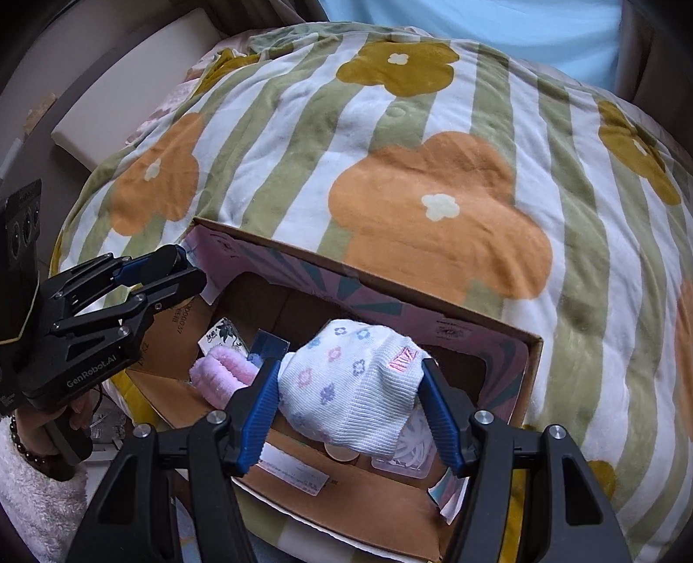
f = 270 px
Q1. Need the camera-distance difference: the point at 425,194 minus the point at 565,397.
1: 0.121 m
2: 0.026 m
3: 0.056 m
A1. 1: 0.121 m

Q2. Guess how far the point at 424,180 is from the lens.
1: 0.171 m
2: 0.298 m
A2. 2: 0.298 m

Q3. Report the depth value at the point at 408,482.
1: 0.179 m
2: 0.098 m
3: 0.054 m
4: 0.030 m
A3. 1: 0.179 m

